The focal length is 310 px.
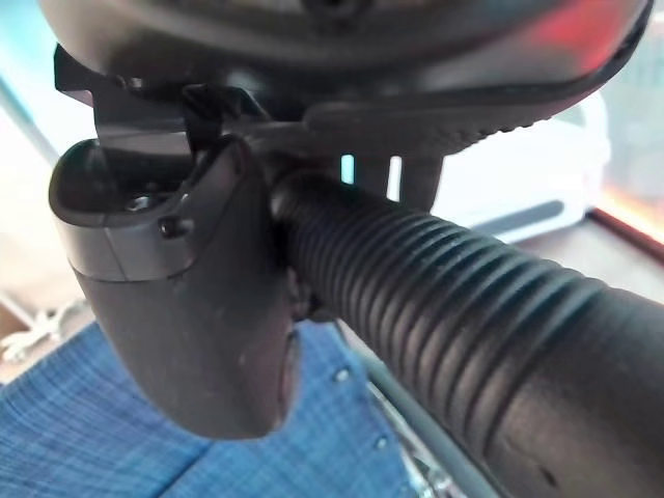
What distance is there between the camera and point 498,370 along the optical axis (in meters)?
0.044

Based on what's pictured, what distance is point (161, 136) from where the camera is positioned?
2.11 inches

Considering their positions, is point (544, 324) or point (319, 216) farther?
point (319, 216)

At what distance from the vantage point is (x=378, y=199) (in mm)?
71

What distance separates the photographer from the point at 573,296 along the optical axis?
1.81 inches

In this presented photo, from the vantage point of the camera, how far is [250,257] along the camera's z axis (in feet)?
0.223

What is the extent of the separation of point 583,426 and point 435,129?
5.3 cm

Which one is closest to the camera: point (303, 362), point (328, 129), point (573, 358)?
point (573, 358)

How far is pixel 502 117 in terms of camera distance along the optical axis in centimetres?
5.6

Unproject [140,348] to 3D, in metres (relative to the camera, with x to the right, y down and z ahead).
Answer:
(-0.040, 0.019, 0.066)

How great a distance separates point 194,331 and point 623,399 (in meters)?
0.068

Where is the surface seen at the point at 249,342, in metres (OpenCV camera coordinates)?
(-0.019, 0.020, 0.074)

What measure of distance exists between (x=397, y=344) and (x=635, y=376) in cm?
3.0

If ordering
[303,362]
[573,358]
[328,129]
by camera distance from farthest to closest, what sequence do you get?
1. [303,362]
2. [328,129]
3. [573,358]

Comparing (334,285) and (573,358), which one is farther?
(334,285)

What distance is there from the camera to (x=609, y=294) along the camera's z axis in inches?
1.81

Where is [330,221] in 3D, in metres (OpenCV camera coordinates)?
(0.000, -0.009, 0.070)

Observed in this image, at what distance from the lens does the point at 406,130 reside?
0.062m

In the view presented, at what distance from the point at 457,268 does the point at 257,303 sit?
0.044m

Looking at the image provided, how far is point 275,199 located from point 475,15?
56 millimetres

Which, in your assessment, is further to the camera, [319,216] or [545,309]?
[319,216]

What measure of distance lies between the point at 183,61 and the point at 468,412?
6.7 centimetres

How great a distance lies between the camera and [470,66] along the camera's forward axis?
48mm
